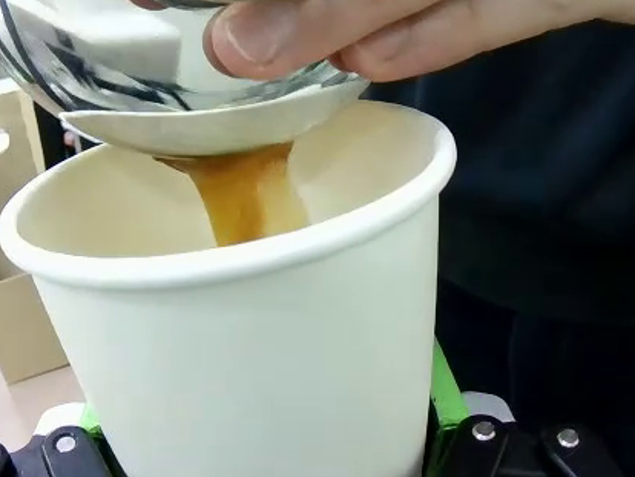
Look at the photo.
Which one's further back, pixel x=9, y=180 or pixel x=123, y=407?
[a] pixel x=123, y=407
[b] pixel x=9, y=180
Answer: b
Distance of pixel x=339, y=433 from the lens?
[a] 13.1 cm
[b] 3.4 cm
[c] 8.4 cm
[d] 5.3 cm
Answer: c
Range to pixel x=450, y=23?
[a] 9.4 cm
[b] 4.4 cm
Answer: a
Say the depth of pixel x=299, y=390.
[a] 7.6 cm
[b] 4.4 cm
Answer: a
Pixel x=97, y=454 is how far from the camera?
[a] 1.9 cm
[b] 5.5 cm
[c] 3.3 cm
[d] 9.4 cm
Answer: d
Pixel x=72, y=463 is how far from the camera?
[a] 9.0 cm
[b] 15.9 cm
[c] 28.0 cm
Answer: a
